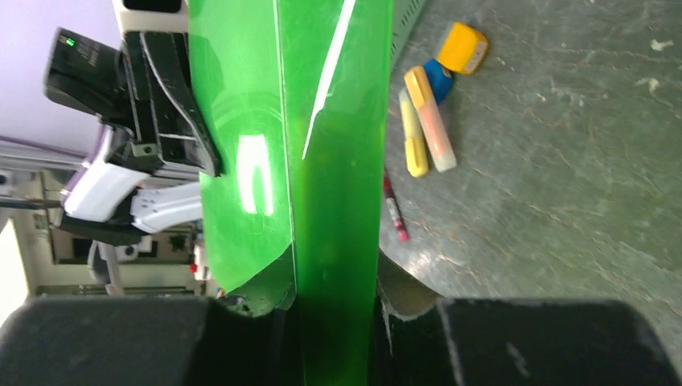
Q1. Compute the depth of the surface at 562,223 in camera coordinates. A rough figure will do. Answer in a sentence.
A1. The estimated depth of the surface at 562,223 from the camera is 26 cm.

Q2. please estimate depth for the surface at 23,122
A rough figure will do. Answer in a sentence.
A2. The distance between the lens and the surface at 23,122 is 70 cm.

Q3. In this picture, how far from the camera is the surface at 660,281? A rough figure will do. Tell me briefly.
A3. The surface at 660,281 sits 21 cm from the camera.

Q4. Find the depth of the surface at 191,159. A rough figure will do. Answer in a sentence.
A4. The surface at 191,159 appears at a camera distance of 27 cm.

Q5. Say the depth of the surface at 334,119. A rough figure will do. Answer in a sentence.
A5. The camera's distance to the surface at 334,119 comes out to 7 cm.

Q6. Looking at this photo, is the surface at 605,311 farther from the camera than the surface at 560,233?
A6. no

